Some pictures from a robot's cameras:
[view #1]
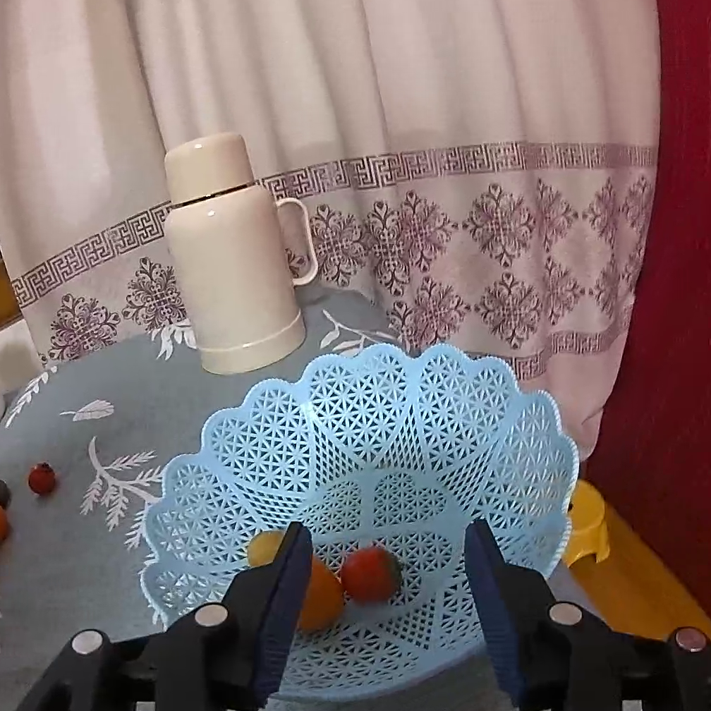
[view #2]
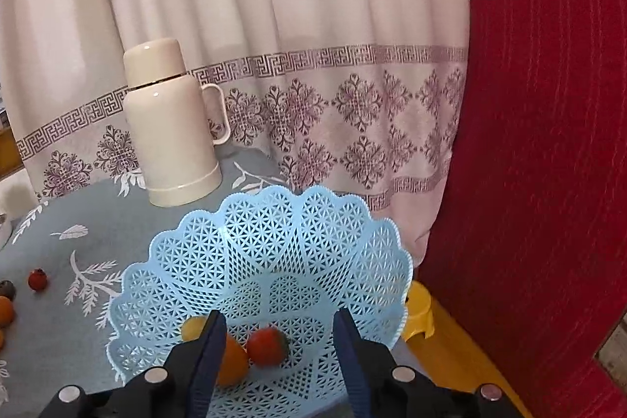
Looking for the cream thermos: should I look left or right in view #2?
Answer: left
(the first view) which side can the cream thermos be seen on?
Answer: left
